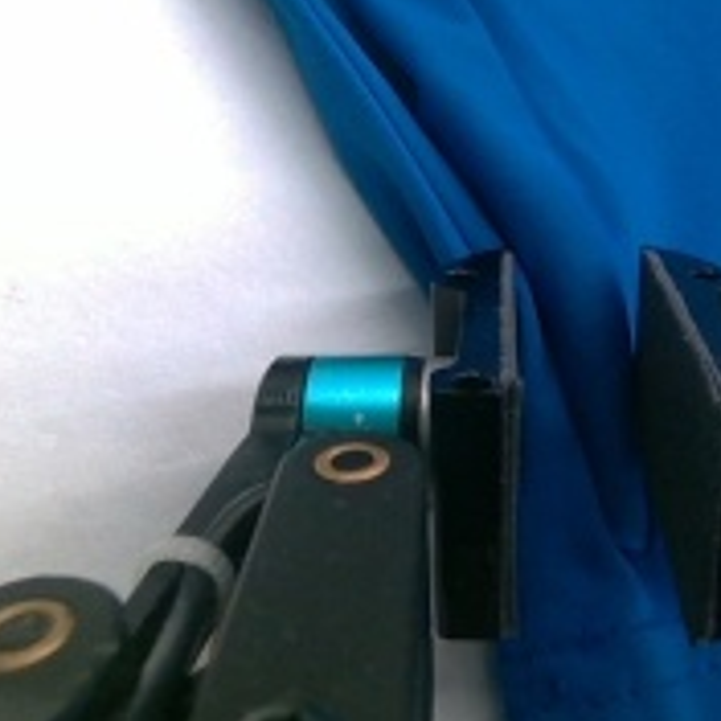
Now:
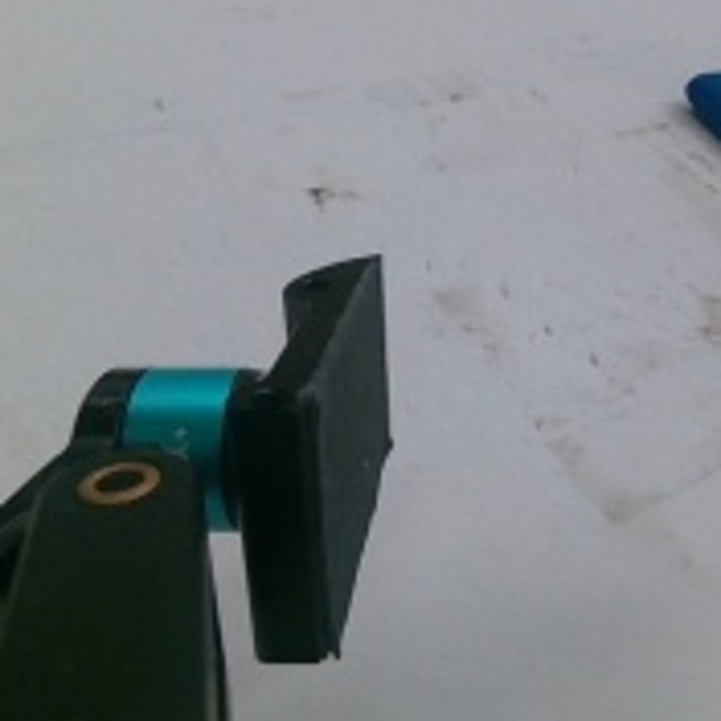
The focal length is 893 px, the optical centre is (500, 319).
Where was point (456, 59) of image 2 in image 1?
out of view
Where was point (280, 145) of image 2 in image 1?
out of view
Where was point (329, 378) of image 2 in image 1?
on the gripper
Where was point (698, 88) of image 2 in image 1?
out of view
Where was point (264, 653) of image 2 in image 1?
on the gripper
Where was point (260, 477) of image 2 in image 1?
on the gripper
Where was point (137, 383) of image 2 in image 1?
on the gripper
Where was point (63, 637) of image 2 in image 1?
on the gripper
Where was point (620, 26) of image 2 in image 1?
out of view
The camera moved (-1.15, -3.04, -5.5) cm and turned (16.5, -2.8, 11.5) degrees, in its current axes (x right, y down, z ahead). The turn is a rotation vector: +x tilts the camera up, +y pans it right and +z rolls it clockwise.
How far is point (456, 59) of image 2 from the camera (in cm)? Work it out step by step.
Same point in image 1: out of view, so can't triangulate
Depth by eye ~ 32.0 cm
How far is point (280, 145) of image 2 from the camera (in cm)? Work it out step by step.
Same point in image 1: out of view, so can't triangulate
Depth by eye ~ 25.8 cm
